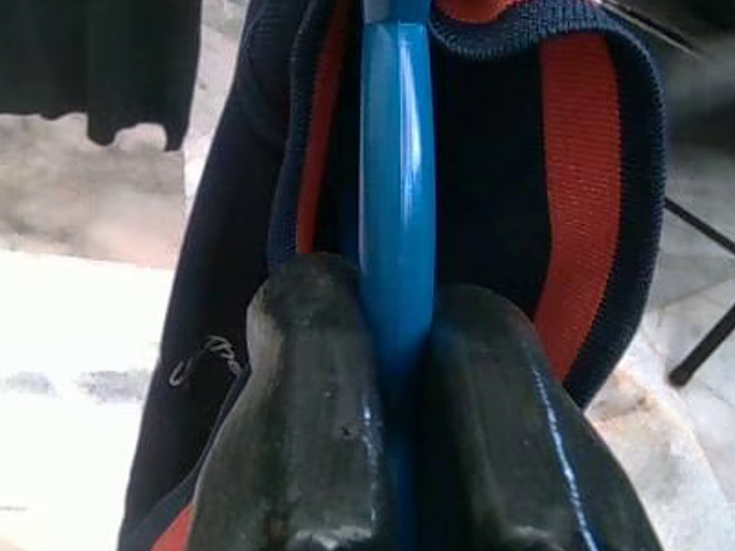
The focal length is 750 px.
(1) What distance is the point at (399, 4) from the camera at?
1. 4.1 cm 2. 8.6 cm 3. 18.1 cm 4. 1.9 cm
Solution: 2.
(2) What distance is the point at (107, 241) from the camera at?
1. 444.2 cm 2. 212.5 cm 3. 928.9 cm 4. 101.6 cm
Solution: 4.
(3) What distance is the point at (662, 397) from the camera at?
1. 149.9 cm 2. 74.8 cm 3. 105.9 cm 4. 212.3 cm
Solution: 3.
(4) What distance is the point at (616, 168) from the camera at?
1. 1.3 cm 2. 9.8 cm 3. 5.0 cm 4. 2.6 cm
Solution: 2.
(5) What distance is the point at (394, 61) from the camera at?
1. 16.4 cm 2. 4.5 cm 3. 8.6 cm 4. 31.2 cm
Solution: 3.
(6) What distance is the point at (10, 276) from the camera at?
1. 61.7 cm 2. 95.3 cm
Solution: 2.
